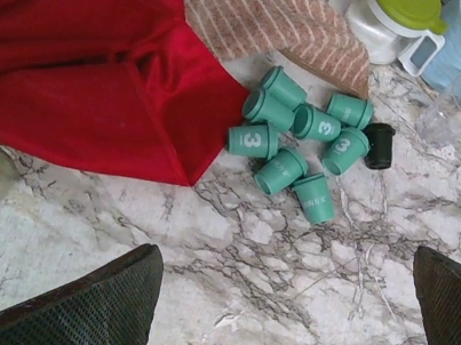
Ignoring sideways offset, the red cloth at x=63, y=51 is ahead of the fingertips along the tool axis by 23.8 centimeters.
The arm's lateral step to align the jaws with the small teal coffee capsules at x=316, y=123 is 3.1 centimeters to the right.
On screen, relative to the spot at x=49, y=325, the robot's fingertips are higher.
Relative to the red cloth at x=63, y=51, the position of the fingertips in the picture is lower.
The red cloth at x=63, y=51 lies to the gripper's left.
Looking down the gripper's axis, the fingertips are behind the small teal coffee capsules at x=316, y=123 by 24.6 centimeters.
